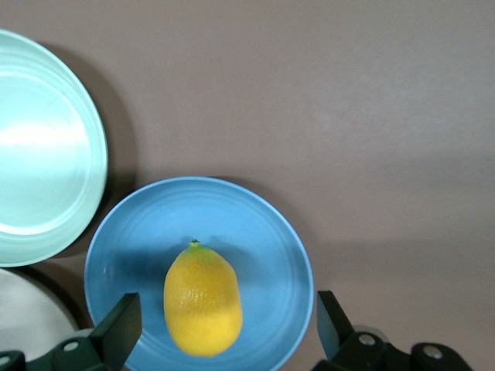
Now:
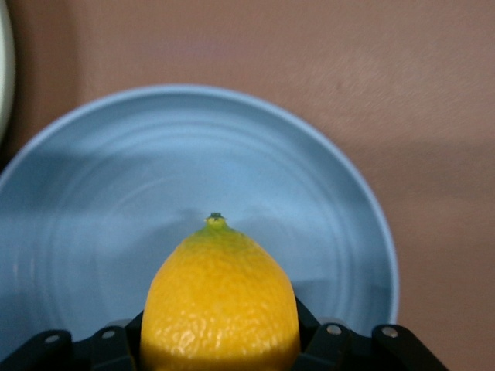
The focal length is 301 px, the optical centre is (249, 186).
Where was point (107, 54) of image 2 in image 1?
[152, 151]
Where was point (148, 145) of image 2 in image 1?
[175, 202]
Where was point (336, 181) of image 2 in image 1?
[277, 223]
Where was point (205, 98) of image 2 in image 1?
[204, 180]
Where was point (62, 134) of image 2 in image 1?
[131, 200]
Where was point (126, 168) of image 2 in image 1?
[162, 215]
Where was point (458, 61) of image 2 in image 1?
[353, 151]
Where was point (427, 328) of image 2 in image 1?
[346, 312]
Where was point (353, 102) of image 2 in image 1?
[292, 175]
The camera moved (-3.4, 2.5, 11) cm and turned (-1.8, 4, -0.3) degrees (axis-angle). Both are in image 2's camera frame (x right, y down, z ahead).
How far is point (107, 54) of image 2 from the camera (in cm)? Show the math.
Same point in image 1: (152, 151)
Lens distortion: small
Corrected for the turn = (152, 151) rotated by (1.8, -4, 0.3) degrees = (128, 140)
Disparity in y = 140 − 54 = 86 px
Pixels from centre = 140 − 186 = -46 px
Depth = (focal length × move down − pixels from centre × move ahead) / disparity = (301 × 2.5 − (-46) × 11) / 86 = (752.5 − (-506)) / 86 = 1258.5 / 86 = 14.6 cm
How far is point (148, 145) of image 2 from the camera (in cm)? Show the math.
Same point in image 1: (175, 202)
Lens distortion: small
Corrected for the turn = (175, 202) rotated by (1.8, -4, 0.3) degrees = (152, 192)
Disparity in y = 192 − 145 = 47 px
Pixels from centre = 192 − 186 = 6 px
Depth = (focal length × move down − pixels from centre × move ahead) / disparity = (301 × 2.5 − 6 × 11) / 47 = (752.5 − 66) / 47 = 686.5 / 47 = 14.6 cm
